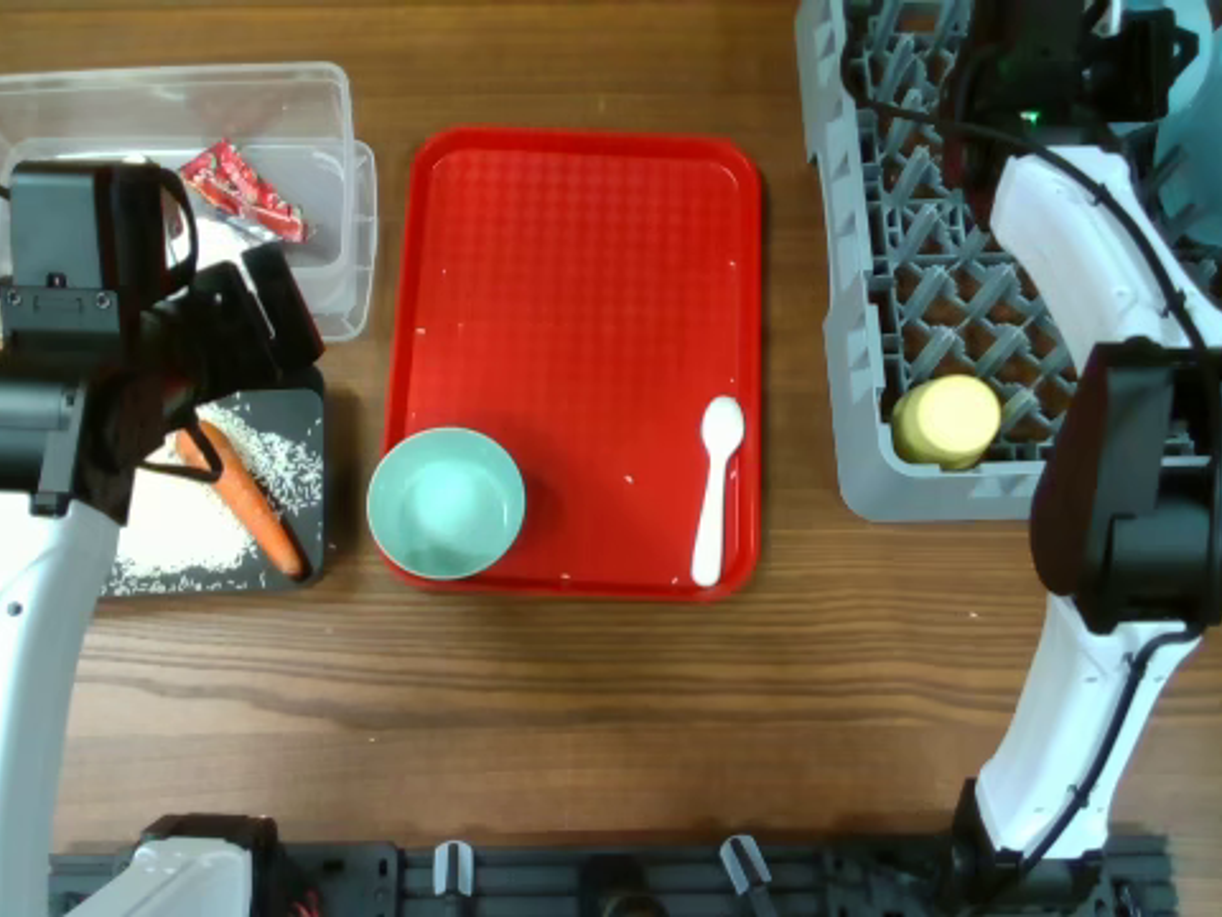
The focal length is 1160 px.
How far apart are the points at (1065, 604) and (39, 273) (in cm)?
49.5
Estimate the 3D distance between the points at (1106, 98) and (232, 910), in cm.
73.0
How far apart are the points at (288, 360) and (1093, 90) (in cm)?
53.0
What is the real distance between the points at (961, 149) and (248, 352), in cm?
42.1
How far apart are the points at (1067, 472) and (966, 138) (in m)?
0.239
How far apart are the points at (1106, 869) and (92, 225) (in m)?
0.636
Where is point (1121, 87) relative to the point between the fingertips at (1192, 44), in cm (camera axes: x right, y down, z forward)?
-7.6, 4.8, -5.5
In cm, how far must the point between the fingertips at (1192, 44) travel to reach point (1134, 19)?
10.6
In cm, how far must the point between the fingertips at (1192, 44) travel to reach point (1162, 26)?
10.7
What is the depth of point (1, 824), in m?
0.398
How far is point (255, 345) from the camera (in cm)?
61.1
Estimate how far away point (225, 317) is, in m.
0.607
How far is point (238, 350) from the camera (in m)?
0.612
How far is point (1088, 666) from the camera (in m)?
0.574
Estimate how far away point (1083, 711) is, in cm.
59.5
